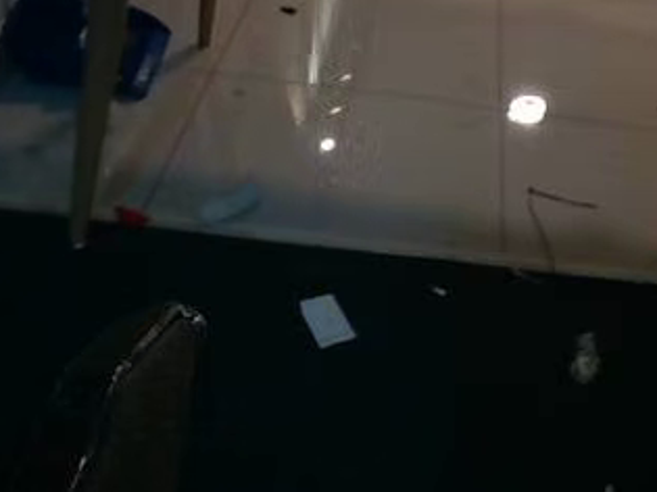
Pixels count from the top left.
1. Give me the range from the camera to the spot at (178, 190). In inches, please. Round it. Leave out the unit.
53
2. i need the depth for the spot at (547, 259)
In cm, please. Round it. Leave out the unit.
126
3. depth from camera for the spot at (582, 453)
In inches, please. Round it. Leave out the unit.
40
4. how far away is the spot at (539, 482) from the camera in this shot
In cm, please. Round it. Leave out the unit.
98
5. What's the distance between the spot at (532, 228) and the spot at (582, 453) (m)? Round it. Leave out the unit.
0.41
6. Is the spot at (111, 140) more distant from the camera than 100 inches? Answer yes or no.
No.
